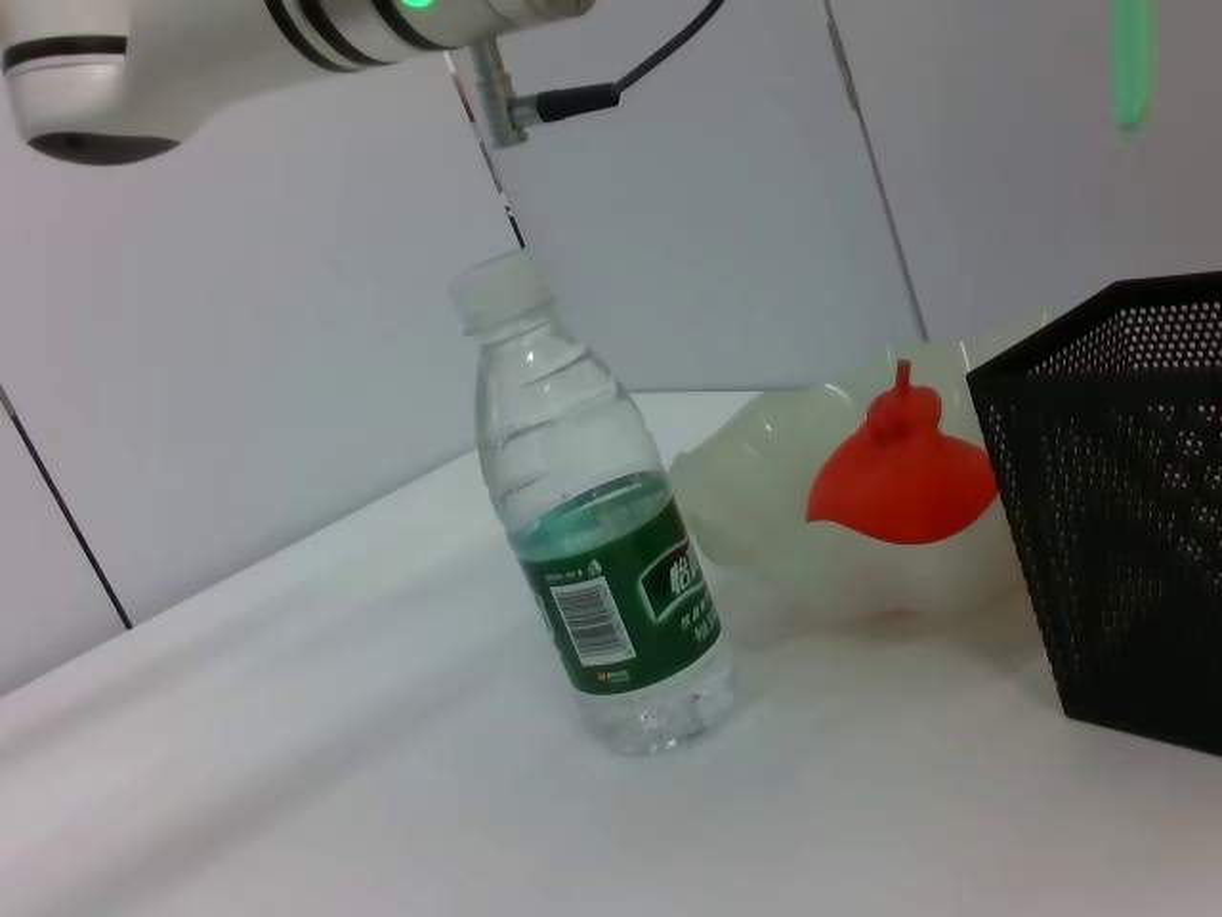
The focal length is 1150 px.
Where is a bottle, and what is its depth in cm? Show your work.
Position in the image: (594, 554)
Edges: (483, 264), (686, 738)
Span in pixels = √((686 − 483)² + (738 − 264)²) = 516 px
Physical span ≈ 17.8 cm
Depth = focal length × physical span / span in pixels = 1150 × 17.8 / 516 = 39.7 cm
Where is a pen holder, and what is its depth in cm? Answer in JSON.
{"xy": [1127, 518], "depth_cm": 29.2}
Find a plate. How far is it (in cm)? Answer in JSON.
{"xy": [764, 497], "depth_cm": 52.2}
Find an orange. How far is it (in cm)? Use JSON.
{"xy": [902, 469], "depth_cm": 42.9}
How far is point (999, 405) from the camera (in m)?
0.30
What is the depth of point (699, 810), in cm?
37.2
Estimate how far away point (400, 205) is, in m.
0.94
